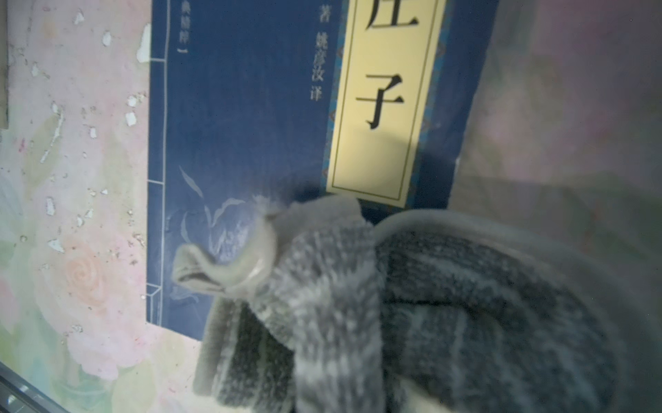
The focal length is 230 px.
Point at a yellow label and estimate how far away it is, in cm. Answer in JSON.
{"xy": [391, 36], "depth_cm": 8.1}
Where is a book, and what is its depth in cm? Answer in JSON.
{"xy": [309, 99], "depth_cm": 9.1}
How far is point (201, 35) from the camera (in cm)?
10.2
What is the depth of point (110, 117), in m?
0.13
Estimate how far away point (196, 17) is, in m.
0.10
